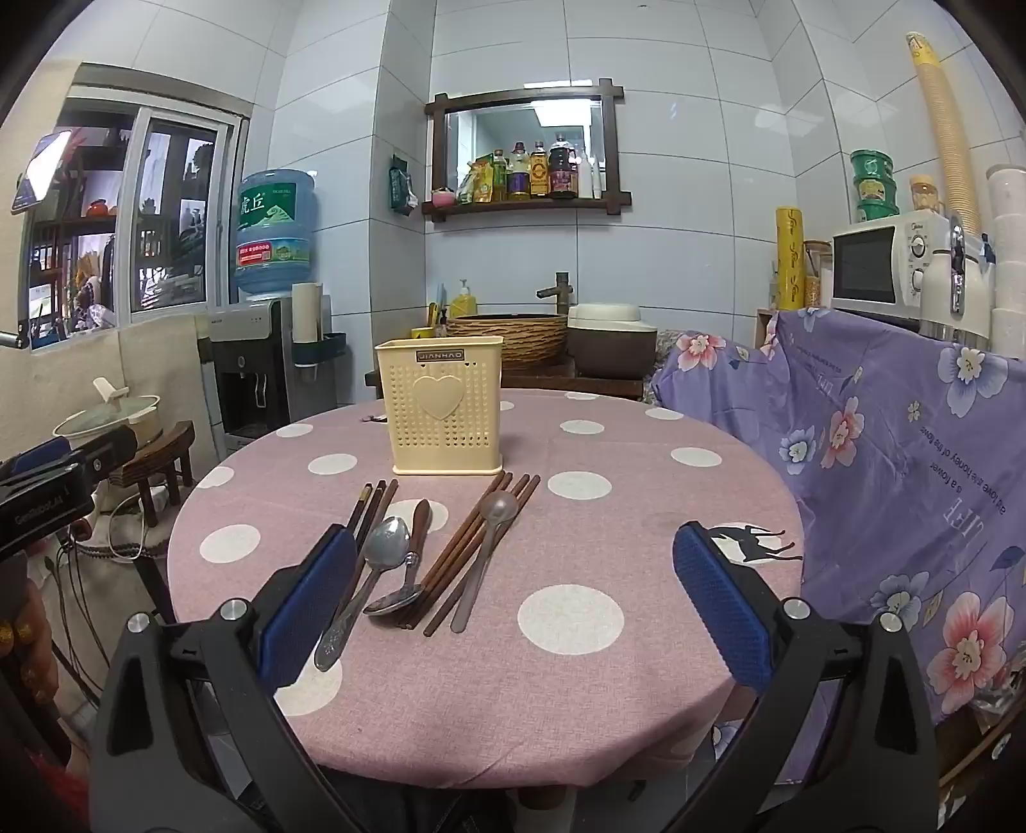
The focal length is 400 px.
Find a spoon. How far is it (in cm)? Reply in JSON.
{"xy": [386, 544], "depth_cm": 29.8}
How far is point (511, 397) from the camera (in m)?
0.803
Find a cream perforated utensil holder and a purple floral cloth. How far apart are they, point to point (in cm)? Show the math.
Cream perforated utensil holder: at (440, 386), depth ≈ 42.6 cm
Purple floral cloth: at (853, 403), depth ≈ 59.9 cm
Offset in the image plane ≈ 79.2 cm
Depth offset = 59.9 − 42.6 = 17.3 cm
Straight-line distance = √(offset in the image plane² + depth offset²) = √(79.2² + 17.3²) = 81.1 cm
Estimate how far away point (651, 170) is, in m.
1.176
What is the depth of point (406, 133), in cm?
114.6
